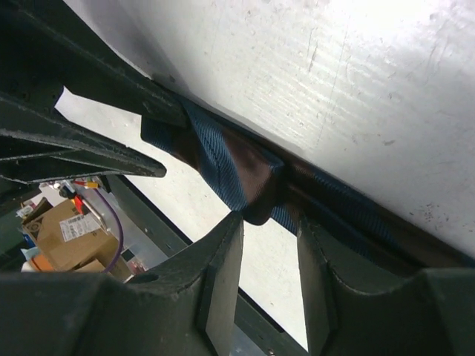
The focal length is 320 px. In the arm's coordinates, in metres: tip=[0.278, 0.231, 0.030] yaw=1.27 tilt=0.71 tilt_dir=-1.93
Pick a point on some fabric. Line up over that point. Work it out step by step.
Fabric: at (266, 183)
Spot straight below the gripper: (269, 217)
Error right in the image: about -0.005 m
Error up in the image: about 0.016 m
Image right, in the arm's axes = (cos(yaw), sin(yaw)) = (cos(1.27), sin(1.27)) = (0.296, 0.955)
Image up, in the arm's axes = (-sin(yaw), cos(yaw)) = (-0.955, 0.296)
Move = error right * image right + error up * image up = -0.005 * (0.296, 0.955) + 0.016 * (-0.955, 0.296) = (-0.017, 0.000) m
Target = tip + move = (0.278, 0.231) + (-0.017, 0.000) = (0.261, 0.231) m
Length of the move = sqrt((-0.017)^2 + 0.000^2) = 0.017 m
Lined up before moving (within 0.02 m)? 0.017 < 0.02, so yes
